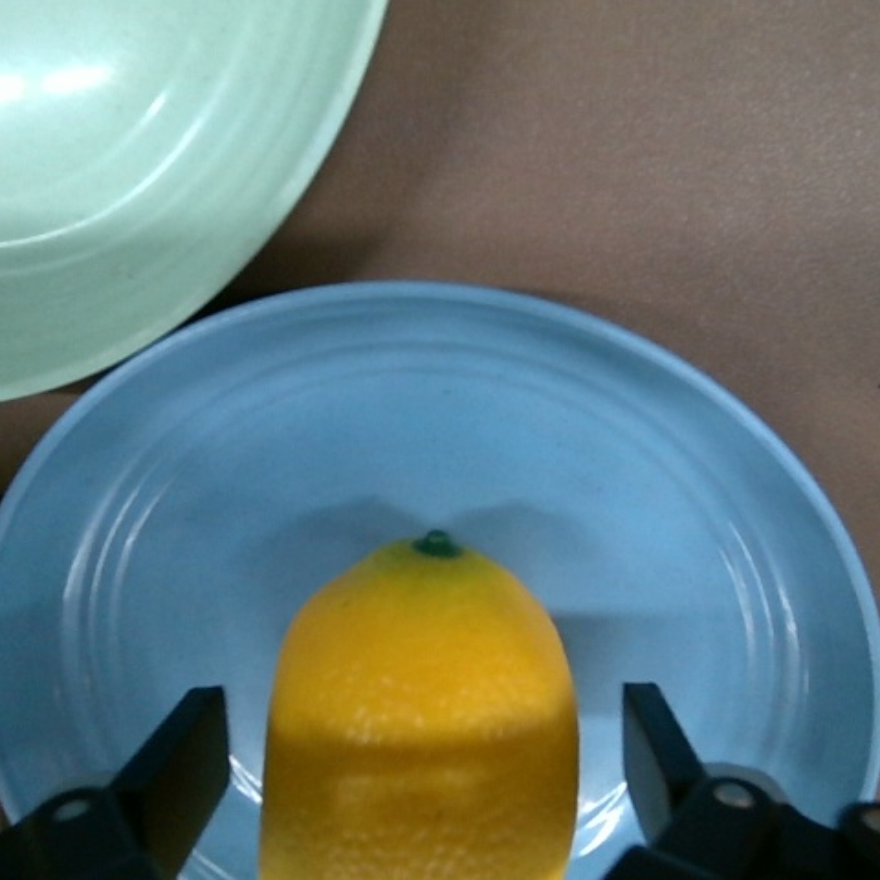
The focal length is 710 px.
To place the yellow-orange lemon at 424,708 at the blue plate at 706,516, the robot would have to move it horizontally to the right in the image.
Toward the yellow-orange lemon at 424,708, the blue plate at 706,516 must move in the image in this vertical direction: down.
